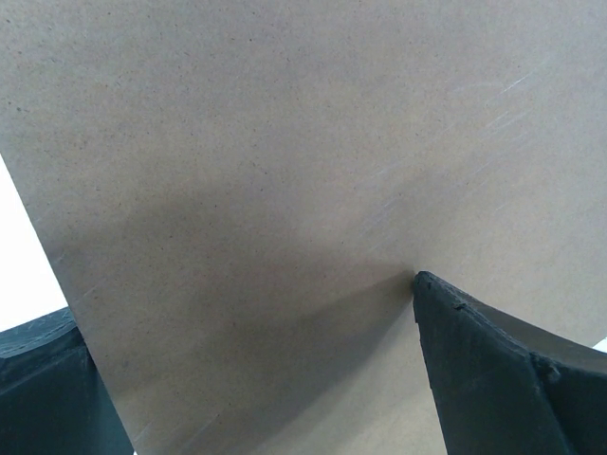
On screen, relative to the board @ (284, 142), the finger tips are lower.
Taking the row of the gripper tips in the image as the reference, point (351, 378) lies below it.
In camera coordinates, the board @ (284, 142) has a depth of 11.4 centimetres.
